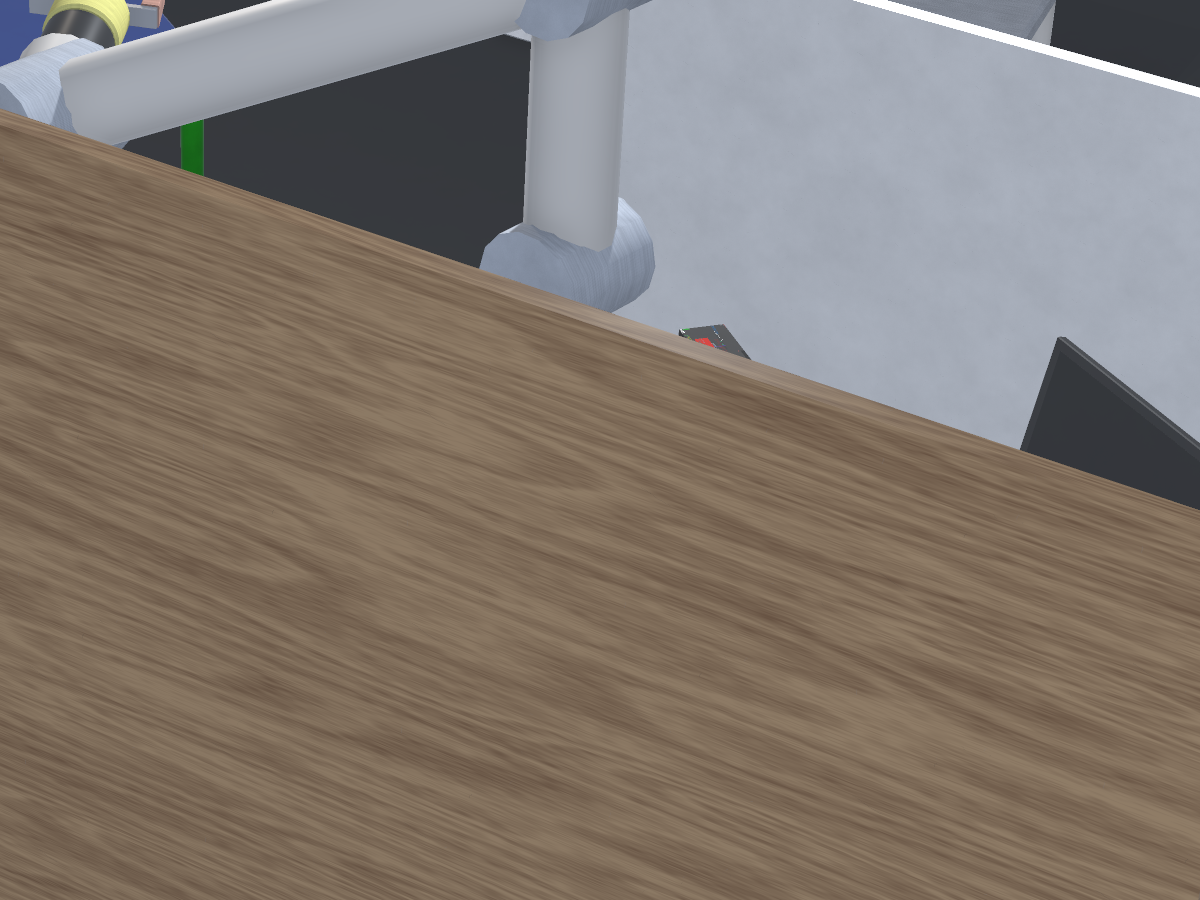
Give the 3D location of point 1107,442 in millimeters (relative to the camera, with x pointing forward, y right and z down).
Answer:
(2748, 408, -6)

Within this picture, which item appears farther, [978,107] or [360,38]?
[978,107]

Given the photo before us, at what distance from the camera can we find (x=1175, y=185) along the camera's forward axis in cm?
315.1

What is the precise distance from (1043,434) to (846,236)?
597 millimetres

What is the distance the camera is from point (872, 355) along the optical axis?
3.41 metres

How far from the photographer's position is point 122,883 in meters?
2.55

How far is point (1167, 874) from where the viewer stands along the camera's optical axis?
2.04 meters

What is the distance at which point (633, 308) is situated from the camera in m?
3.54

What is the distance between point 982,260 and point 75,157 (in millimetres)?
1259

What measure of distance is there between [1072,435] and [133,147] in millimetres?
2466

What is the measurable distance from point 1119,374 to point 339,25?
2.979ft

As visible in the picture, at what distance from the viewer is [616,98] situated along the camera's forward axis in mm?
2799

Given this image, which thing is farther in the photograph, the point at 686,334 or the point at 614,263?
the point at 686,334

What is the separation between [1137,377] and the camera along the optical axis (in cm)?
325.9

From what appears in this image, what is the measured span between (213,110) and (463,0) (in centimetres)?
23.8

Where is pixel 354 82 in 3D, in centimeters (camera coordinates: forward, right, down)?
(520.4, -37.4, -56.0)

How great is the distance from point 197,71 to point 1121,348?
96.8 cm

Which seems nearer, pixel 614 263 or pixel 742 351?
pixel 614 263

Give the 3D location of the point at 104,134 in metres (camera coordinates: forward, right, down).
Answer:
(2.837, -0.412, -0.262)

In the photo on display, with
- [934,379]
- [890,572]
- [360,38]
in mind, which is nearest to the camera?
[890,572]

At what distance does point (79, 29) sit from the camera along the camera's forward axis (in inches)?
115.28

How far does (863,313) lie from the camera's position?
3394 millimetres

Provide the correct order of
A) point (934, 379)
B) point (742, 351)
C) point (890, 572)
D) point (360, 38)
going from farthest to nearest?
point (934, 379), point (742, 351), point (360, 38), point (890, 572)
